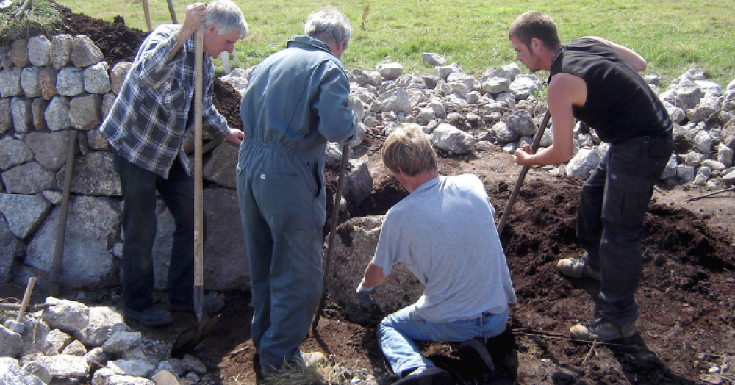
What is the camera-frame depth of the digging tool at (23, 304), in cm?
342.4
